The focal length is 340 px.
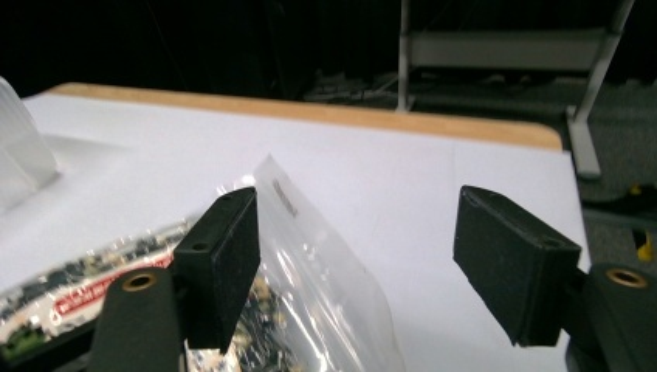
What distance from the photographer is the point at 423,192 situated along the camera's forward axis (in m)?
0.263

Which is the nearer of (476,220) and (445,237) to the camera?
(476,220)

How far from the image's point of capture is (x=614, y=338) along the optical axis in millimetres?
52

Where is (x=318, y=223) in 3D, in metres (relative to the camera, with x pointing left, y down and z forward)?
(0.007, 0.028, 0.244)

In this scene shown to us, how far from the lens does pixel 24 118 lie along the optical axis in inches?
12.13

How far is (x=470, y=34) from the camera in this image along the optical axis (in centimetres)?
148.8

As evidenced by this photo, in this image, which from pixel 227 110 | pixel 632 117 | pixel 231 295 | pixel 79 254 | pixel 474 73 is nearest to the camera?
pixel 231 295

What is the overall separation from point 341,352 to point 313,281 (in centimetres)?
4.2

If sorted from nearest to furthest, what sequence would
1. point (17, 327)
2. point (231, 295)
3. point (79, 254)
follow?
1. point (231, 295)
2. point (17, 327)
3. point (79, 254)

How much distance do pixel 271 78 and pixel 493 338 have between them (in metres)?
1.711

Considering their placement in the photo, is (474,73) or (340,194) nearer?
(340,194)

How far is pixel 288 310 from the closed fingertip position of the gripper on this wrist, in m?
0.091

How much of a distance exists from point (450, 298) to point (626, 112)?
6.193 ft

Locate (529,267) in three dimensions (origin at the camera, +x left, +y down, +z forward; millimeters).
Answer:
(-42, 17, 70)

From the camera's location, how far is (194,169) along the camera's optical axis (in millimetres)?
321

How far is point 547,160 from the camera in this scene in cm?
27.7

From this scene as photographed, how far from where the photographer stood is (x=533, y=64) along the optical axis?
1.464m

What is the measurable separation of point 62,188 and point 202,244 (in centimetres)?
33.7

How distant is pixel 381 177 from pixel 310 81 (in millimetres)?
1965

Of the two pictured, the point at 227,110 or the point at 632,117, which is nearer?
the point at 227,110

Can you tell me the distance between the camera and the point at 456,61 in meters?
1.571

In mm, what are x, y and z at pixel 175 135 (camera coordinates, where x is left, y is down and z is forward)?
(171, -57, 379)

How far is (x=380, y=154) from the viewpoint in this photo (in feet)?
1.018

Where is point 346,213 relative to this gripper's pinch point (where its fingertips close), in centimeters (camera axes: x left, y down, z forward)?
(-0.5, 1.4, 14.2)

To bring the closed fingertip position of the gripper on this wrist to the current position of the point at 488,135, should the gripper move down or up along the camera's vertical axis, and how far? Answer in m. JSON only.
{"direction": "up", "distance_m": 0.057}

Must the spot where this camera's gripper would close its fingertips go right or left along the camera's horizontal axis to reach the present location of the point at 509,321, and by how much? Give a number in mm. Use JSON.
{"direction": "right", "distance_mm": 33}

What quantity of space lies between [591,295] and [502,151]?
0.855 ft
